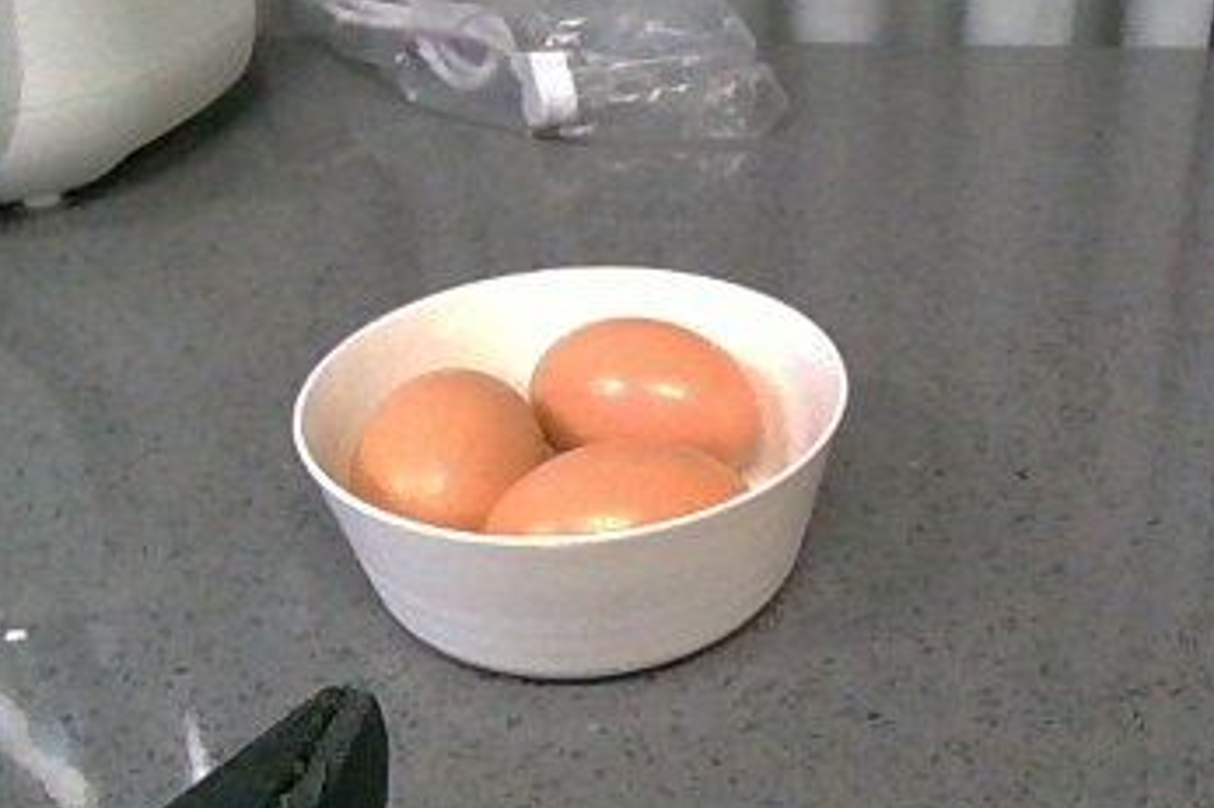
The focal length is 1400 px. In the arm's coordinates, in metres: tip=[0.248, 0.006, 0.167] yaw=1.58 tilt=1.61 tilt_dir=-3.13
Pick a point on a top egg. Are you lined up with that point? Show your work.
Top egg: pixel (620, 379)
Going straight down, the gripper lands: below the image
Gap right in the image ~ -0.056 m
Gap up in the image ~ 0.216 m
Image right, in the arm's axes = (cos(yaw), sin(yaw)) = (cos(1.58), sin(1.58)) = (-0.009, 1.000)
Image up, in the arm's axes = (-sin(yaw), cos(yaw)) = (-1.000, -0.009)
Move = gap right * image right + gap up * image up = -0.056 * (-0.009, 1.000) + 0.216 * (-1.000, -0.009) = (-0.215, -0.058) m
Target = tip + move = (0.248, 0.006) + (-0.215, -0.058) = (0.033, -0.052) m
Distance to move = sqrt((-0.215)**2 + (-0.058)**2) = 0.223 m
Lined up (within 0.02 m)? 0.223 >= 0.02, so no
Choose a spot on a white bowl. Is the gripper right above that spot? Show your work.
White bowl: pixel (589, 606)
Going straight down, the gripper lands: below the image
Gap right in the image ~ -0.055 m
Gap up in the image ~ 0.144 m
Image right, in the arm's axes = (cos(yaw), sin(yaw)) = (cos(1.58), sin(1.58)) = (-0.009, 1.000)
Image up, in the arm's axes = (-sin(yaw), cos(yaw)) = (-1.000, -0.009)
Move = gap right * image right + gap up * image up = -0.055 * (-0.009, 1.000) + 0.144 * (-1.000, -0.009) = (-0.144, -0.056) m
Target = tip + move = (0.248, 0.006) + (-0.144, -0.056) = (0.104, -0.050) m
Distance to move = sqrt((-0.144)**2 + (-0.056)**2) = 0.155 m
Lined up (within 0.02 m)? 0.155 >= 0.02, so no
